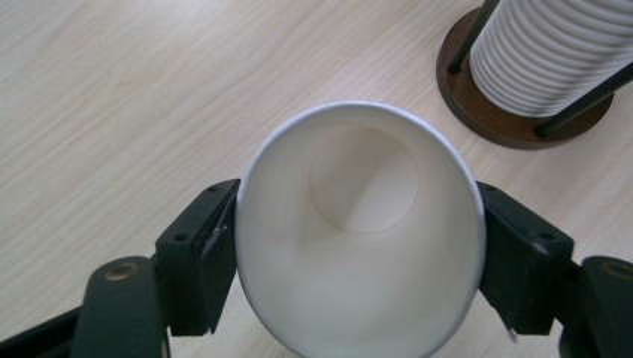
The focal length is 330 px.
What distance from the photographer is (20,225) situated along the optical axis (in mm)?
193

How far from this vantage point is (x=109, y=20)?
0.235 metres

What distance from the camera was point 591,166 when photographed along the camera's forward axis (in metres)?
0.197

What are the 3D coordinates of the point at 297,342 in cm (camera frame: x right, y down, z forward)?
(-0.5, 4.2, 8.3)

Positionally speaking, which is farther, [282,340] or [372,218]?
[372,218]

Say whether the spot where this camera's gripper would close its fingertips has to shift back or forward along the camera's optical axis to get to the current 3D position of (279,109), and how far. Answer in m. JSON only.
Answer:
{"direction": "forward", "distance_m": 0.098}

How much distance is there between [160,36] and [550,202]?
0.279 meters

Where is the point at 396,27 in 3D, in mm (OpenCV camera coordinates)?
(56, -108, 229)

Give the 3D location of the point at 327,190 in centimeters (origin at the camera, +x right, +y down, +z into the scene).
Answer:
(0.4, 0.4, 11.9)

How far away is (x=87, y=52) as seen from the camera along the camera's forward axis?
8.94 inches

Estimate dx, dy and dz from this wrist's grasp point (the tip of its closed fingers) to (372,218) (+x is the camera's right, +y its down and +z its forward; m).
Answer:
(0.011, 0.007, 0.008)

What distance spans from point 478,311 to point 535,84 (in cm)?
12.6

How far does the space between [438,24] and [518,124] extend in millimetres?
92

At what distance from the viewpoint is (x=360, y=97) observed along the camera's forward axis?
21.3 cm

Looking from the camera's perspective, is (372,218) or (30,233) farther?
(30,233)

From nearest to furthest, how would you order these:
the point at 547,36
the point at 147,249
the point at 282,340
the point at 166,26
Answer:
the point at 282,340, the point at 547,36, the point at 147,249, the point at 166,26

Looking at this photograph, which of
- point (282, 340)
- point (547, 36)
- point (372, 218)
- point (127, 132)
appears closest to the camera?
point (282, 340)

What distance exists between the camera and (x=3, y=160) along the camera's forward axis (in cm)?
20.5

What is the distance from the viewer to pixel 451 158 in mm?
80

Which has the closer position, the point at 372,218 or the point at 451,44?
the point at 372,218

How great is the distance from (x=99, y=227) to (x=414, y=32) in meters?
0.242

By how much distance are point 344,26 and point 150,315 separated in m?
0.226

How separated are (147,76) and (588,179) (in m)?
0.291

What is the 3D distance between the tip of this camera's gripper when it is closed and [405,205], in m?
0.022

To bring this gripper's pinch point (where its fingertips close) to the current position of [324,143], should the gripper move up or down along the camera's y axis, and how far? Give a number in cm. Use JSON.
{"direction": "up", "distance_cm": 1.9}

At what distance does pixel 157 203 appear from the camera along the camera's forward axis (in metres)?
0.196

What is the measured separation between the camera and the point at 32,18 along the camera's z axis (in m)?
0.236
